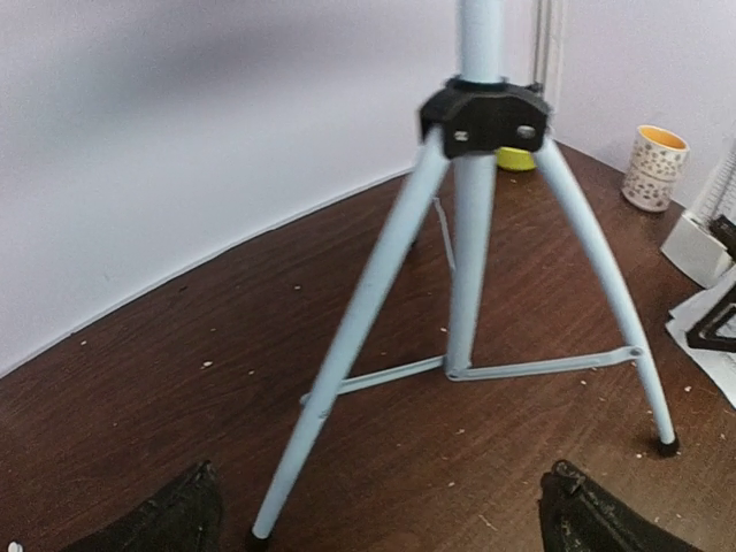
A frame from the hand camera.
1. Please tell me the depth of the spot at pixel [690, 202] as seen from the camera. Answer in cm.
Somewhere near 53.3 centimetres.
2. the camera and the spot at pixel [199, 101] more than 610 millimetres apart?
Nope.
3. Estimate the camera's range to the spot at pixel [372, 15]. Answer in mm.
Approximately 465 millimetres.
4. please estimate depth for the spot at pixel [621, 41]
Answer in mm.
Depth: 525 millimetres.
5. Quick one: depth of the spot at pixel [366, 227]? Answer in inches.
The spot at pixel [366, 227] sits about 20.8 inches away.
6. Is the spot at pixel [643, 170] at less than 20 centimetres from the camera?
Nope.
